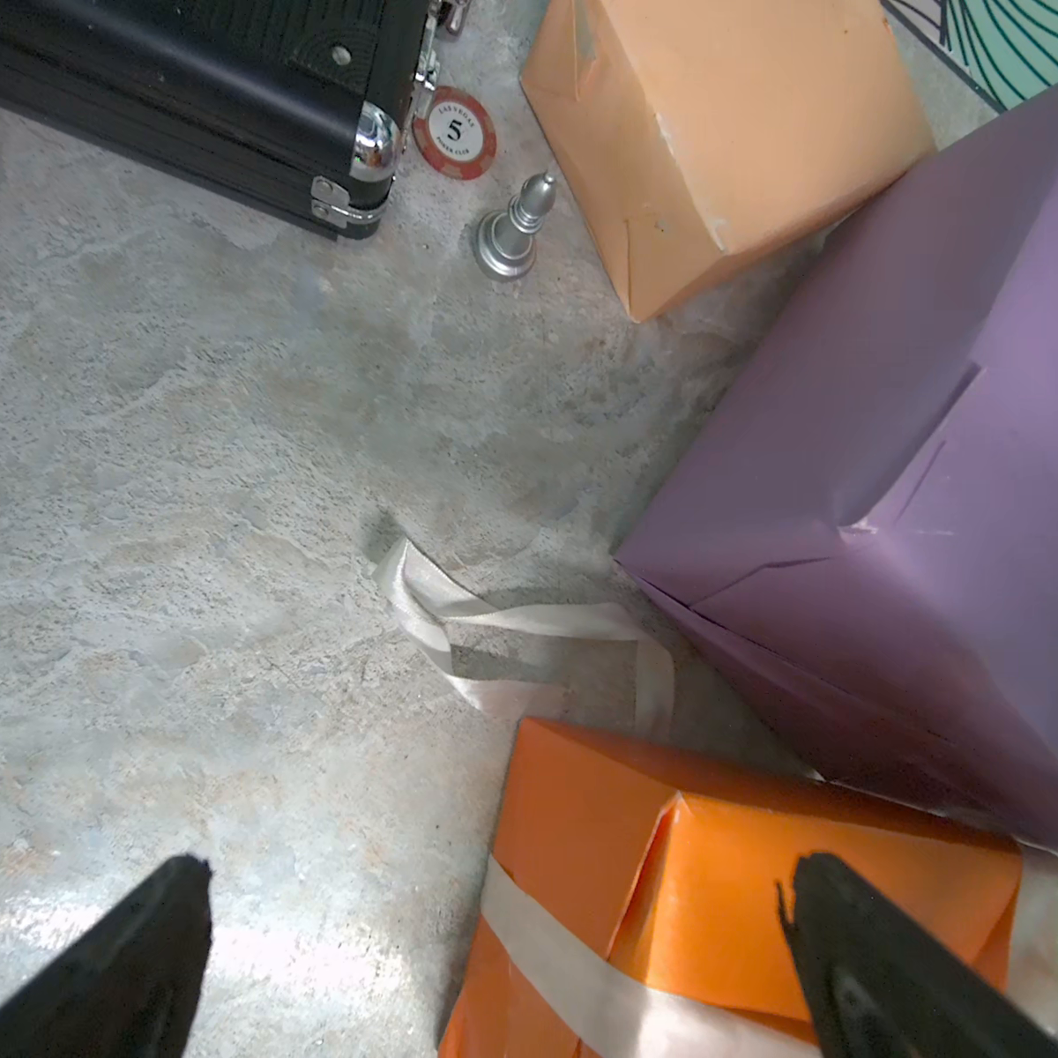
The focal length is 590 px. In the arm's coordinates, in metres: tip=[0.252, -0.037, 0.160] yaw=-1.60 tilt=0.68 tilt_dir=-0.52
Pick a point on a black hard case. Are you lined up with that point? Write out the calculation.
Black hard case: at (213, 90)
Going straight down, the gripper lands at: (364, 720)
Gap right in the image ≈ -0.059 m
Gap up in the image ≈ 0.190 m
Image right, in the arm's axes = (cos(yaw), sin(yaw)) = (cos(-1.60), sin(-1.60)) = (-0.029, -1.000)
Image up, in the arm's axes = (-sin(yaw), cos(yaw)) = (1.000, -0.029)
Move = gap right × image right + gap up × image up = -0.059 × (-0.029, -1.000) + 0.190 × (1.000, -0.029) = (0.192, 0.053) m
Goal = tip + move = (0.252, -0.037) + (0.192, 0.053) = (0.444, 0.016) m
Distance to move = √(0.192² + 0.053²) = 0.199 m
Lined up (within 0.02 m)? 0.199 ≥ 0.02, so no
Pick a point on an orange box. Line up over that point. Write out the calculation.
Orange box: at (648, 839)
Going straight down, the gripper lands at: (364, 720)
Gap right in the image ≈ 0.068 m
Gap up in the image ≈ -0.021 m
Image right, in the arm's axes = (cos(yaw), sin(yaw)) = (cos(-1.60), sin(-1.60)) = (-0.029, -1.000)
Image up, in the arm's axes = (-sin(yaw), cos(yaw)) = (1.000, -0.029)
Move = gap right × image right + gap up × image up = 0.068 × (-0.029, -1.000) + (-0.021) × (1.000, -0.029) = (-0.023, -0.067) m
Goal = tip + move = (0.252, -0.037) + (-0.023, -0.067) = (0.229, -0.104) m
Distance to move = √((-0.023)² + (-0.067)²) = 0.071 m
Already lined up (within 0.02 m)? 0.071 ≥ 0.02, so no
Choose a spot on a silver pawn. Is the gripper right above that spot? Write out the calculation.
Silver pawn: at (507, 229)
Going straight down, the gripper lands at: (364, 720)
Gap right in the image ≈ 0.051 m
Gap up in the image ≈ 0.189 m
Image right, in the arm's axes = (cos(yaw), sin(yaw)) = (cos(-1.60), sin(-1.60)) = (-0.029, -1.000)
Image up, in the arm's axes = (-sin(yaw), cos(yaw)) = (1.000, -0.029)
Move = gap right × image right + gap up × image up = 0.051 × (-0.029, -1.000) + 0.189 × (1.000, -0.029) = (0.188, -0.056) m
Goal = tip + move = (0.252, -0.037) + (0.188, -0.056) = (0.440, -0.093) m
Distance to move = √(0.188² + (-0.056)²) = 0.196 m
Lined up (within 0.02 m)? 0.196 ≥ 0.02, so no
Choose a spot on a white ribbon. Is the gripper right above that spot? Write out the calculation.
White ribbon: at (431, 600)
Going straight down, the gripper lands at: (364, 720)
Gap right in the image ≈ 0.027 m
Gap up in the image ≈ 0.044 m
Image right, in the arm's axes = (cos(yaw), sin(yaw)) = (cos(-1.60), sin(-1.60)) = (-0.029, -1.000)
Image up, in the arm's axes = (-sin(yaw), cos(yaw)) = (1.000, -0.029)
Move = gap right × image right + gap up × image up = 0.027 × (-0.029, -1.000) + 0.044 × (1.000, -0.029) = (0.043, -0.028) m
Goal = tip + move = (0.252, -0.037) + (0.043, -0.028) = (0.295, -0.065) m
Distance to move = √(0.043² + (-0.028)²) = 0.051 m
Lined up (within 0.02 m)? 0.051 ≥ 0.02, so no
